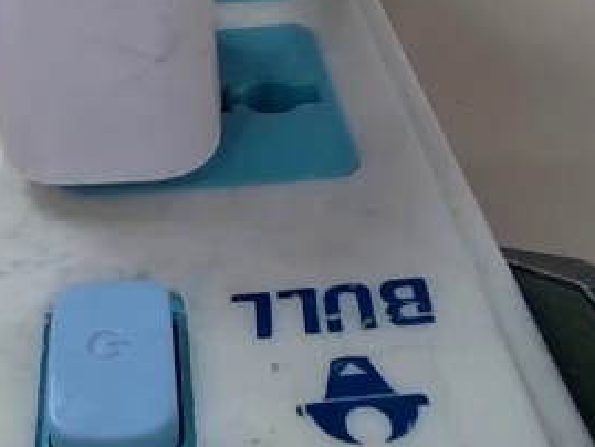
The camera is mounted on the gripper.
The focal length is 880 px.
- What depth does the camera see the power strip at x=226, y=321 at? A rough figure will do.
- 8 centimetres.
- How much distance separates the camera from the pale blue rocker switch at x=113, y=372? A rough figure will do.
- 7 centimetres.
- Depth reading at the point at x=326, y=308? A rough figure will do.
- 8 centimetres.
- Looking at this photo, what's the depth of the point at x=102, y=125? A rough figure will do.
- 8 centimetres.
